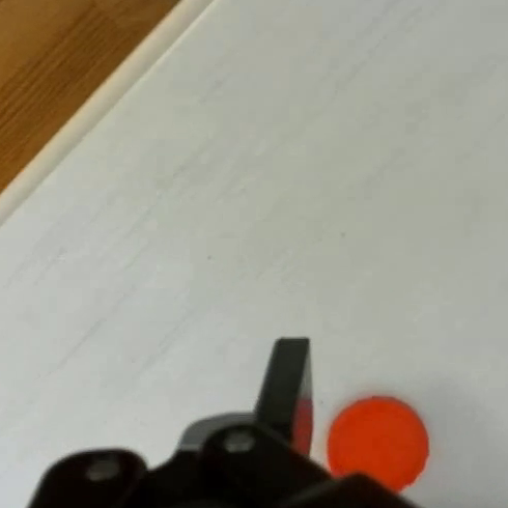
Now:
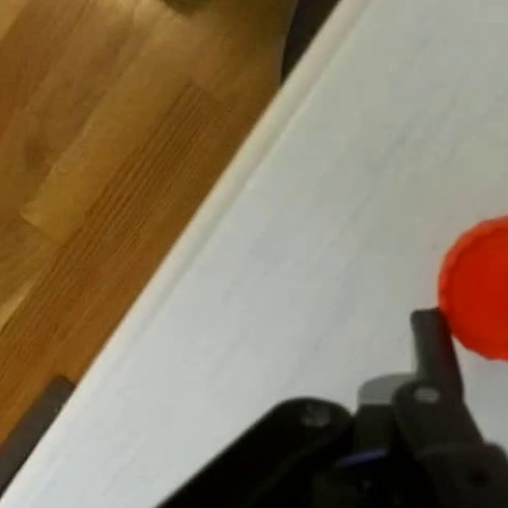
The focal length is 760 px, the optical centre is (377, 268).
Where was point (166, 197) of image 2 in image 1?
[55, 117]
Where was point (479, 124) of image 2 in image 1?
[261, 157]
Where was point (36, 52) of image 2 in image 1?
out of view
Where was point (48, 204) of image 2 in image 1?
out of view
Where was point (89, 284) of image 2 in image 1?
out of view
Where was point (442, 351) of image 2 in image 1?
on the gripper
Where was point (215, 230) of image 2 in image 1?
[13, 213]
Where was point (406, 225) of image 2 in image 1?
[188, 233]
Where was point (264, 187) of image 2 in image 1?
[62, 181]
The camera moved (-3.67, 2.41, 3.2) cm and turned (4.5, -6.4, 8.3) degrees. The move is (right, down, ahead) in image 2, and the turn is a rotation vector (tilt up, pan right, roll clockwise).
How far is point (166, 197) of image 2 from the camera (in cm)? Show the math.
Same point in image 1: (55, 117)
Lens distortion: small
Corrected for the turn = (55, 117) rotated by (-4.5, 6.4, -8.3) degrees = (140, 222)
Shift in x = 140 - 166 = -26 px
Pixels from centre = 140 - 377 = -237 px
Depth = (focal length · move right - pixels from centre · move ahead) / shift = (760 · (-3.67) - (-237) · 3.2) / (-26) = (-2789.2 - (-758.4)) / (-26) = -2030.8 / (-26) = 78.1 cm
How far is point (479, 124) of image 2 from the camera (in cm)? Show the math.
Same point in image 1: (261, 157)
Lens distortion: small
Corrected for the turn = (261, 157) rotated by (-4.5, 6.4, -8.3) degrees = (337, 230)
Shift in x = 337 - 479 = -142 px
Pixels from centre = 337 - 377 = -40 px
Depth = (focal length · move right - pixels from centre · move ahead) / shift = (760 · (-3.67) - (-40) · 3.2) / (-142) = (-2789.2 - (-128)) / (-142) = -2661.2 / (-142) = 18.7 cm
